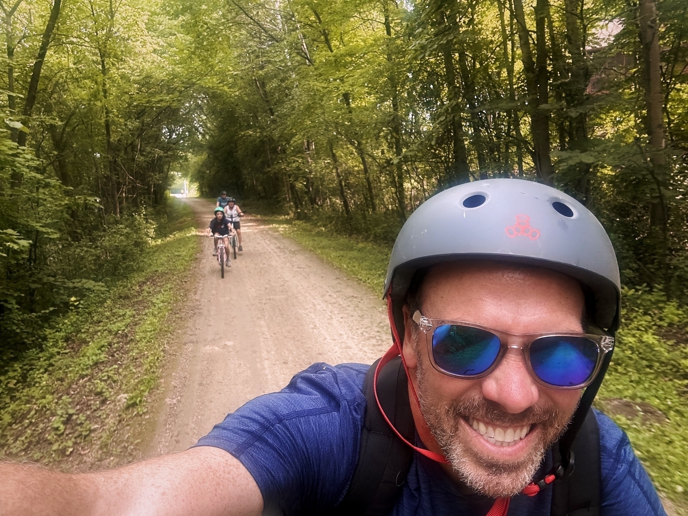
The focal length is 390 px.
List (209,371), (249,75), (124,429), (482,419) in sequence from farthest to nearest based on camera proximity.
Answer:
1. (249,75)
2. (209,371)
3. (124,429)
4. (482,419)

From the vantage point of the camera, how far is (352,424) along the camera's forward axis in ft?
4.59

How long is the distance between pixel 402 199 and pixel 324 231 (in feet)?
18.4

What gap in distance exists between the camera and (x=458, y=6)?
6.50 m

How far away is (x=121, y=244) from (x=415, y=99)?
398 inches

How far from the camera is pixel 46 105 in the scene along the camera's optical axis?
11758 mm

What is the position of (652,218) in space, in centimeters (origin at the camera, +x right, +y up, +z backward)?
(458, 58, -579)

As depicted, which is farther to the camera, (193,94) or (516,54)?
(193,94)

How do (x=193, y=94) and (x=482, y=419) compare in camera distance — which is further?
(x=193, y=94)

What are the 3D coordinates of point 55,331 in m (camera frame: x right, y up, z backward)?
(-5.10, -1.31, -6.90)

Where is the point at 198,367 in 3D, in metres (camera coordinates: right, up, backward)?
(-1.95, -1.47, -5.25)

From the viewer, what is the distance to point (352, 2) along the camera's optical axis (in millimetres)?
9961

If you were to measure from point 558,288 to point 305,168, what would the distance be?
1714cm

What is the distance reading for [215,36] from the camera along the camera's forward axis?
13.9m

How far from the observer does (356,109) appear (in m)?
11.7

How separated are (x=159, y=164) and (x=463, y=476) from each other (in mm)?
30585

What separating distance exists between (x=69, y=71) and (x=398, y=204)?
10.4 meters

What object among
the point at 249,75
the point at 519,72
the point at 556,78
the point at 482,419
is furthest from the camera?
the point at 249,75

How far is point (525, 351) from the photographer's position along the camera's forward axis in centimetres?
121

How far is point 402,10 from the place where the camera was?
8516mm

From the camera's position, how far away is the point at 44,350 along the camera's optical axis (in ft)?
20.8

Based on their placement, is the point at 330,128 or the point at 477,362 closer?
the point at 477,362

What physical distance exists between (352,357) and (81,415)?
3.23m
